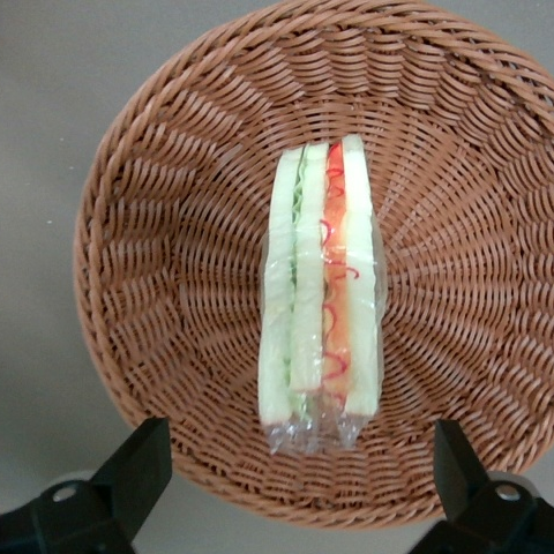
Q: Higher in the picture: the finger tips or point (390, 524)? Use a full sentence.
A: The finger tips are higher in the picture.
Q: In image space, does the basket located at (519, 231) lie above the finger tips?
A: Yes.
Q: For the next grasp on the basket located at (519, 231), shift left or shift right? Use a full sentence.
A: Aligning the TCP with the basket requires a shift to the right.
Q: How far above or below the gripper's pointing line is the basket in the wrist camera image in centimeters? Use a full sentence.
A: The gripper's vertical error to the basket, expressed in its own frame, is 6.5 centimeters up.
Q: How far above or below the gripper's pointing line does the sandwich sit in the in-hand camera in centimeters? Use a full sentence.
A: In the gripper frame, the vertical correction needed to align with the sandwich is 4.5 centimeters up.
